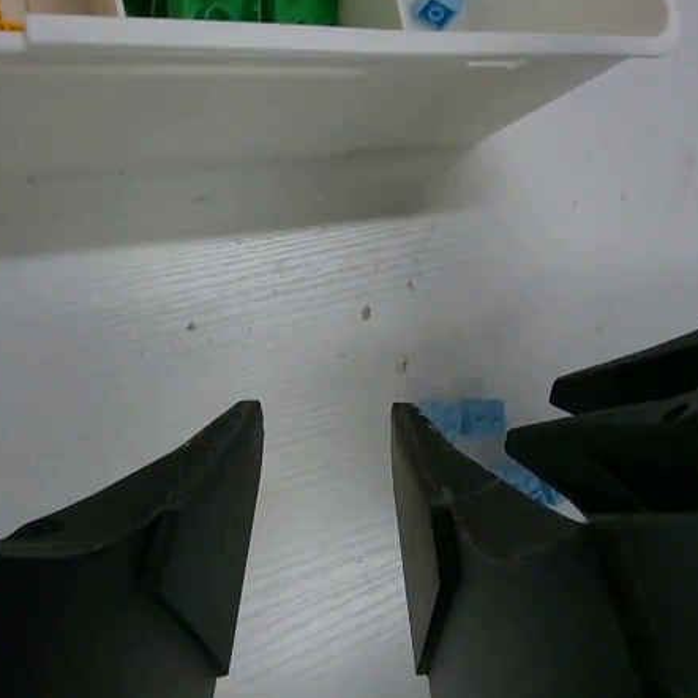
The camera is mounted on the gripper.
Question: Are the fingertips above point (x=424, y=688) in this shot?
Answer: yes

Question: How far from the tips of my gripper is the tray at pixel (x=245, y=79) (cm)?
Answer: 9.3

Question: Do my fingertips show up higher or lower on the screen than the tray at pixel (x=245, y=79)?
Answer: lower

